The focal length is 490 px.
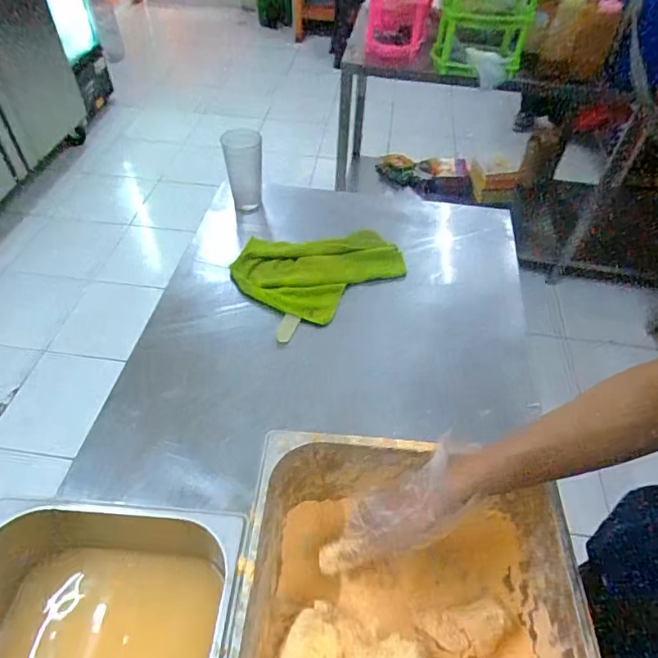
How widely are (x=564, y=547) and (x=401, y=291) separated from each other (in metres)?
0.577

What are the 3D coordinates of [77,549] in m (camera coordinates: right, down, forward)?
(-0.283, 0.248, 0.556)

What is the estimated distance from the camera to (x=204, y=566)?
560 millimetres

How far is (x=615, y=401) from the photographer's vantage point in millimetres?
456

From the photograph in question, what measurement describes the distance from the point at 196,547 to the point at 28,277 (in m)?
1.894

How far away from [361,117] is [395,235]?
1.595 metres

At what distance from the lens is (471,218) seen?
1119mm

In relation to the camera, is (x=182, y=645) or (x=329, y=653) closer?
(x=329, y=653)

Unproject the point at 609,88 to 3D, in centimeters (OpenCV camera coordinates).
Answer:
(100.0, -85.7, 176.1)

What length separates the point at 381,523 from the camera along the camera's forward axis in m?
0.481

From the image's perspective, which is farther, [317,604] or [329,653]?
[317,604]

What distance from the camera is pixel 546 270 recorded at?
85.84 inches

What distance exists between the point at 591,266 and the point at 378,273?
157.3cm

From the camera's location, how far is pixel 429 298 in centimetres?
98.5

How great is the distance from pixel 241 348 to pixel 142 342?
0.538 feet

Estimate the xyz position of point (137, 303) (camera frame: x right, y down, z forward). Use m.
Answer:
(-0.879, -0.118, 2.261)

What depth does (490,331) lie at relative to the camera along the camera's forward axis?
93.2 cm

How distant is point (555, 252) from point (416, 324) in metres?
1.522

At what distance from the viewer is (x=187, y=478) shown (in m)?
0.689

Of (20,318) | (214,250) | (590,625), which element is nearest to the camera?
(590,625)

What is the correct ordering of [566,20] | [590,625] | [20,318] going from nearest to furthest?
[590,625] → [566,20] → [20,318]

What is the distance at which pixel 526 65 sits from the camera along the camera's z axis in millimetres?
1607
